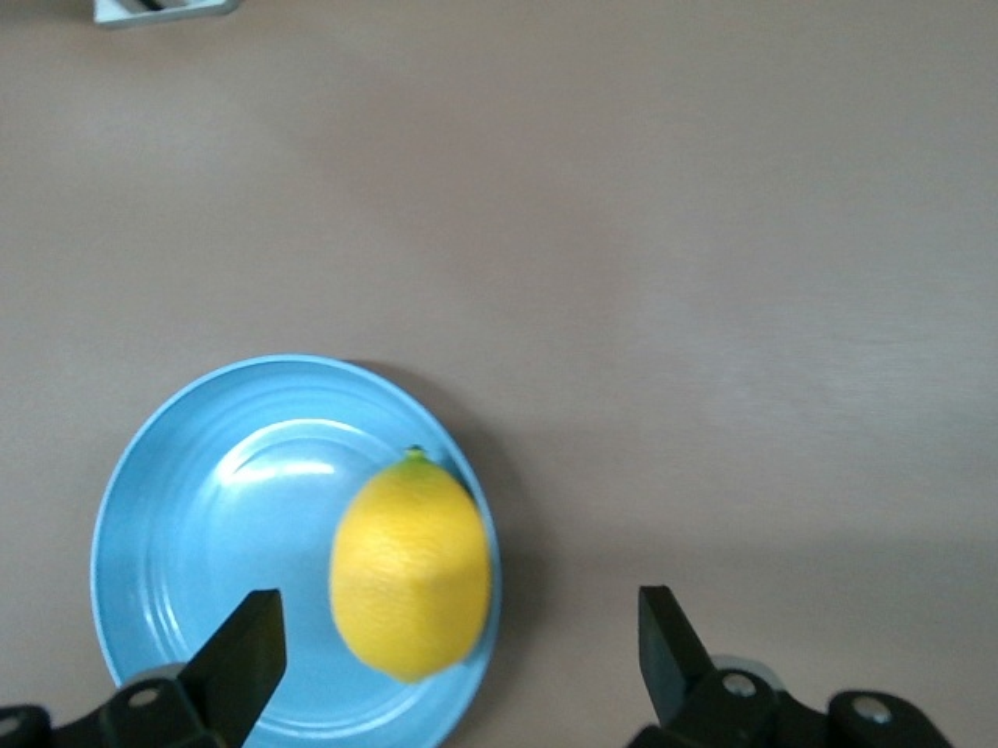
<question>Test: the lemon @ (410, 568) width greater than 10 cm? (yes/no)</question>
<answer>No.</answer>
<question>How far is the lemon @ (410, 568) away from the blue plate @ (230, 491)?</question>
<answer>Approx. 11.8 cm.</answer>
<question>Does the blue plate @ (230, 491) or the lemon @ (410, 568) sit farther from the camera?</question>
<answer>The blue plate.</answer>
